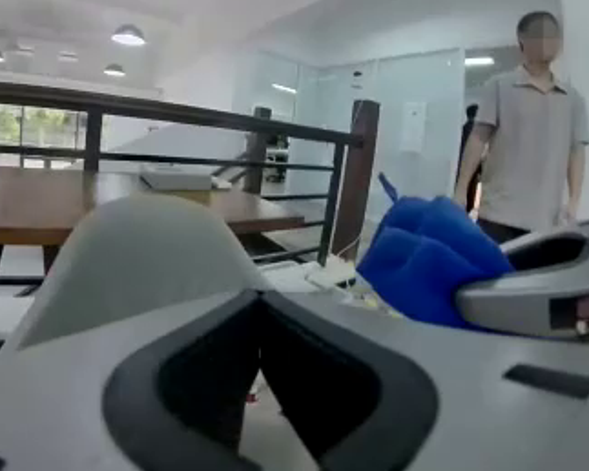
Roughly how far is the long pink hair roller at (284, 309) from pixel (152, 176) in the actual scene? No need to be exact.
I can't find the long pink hair roller in this picture.

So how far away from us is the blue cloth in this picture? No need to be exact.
16 cm

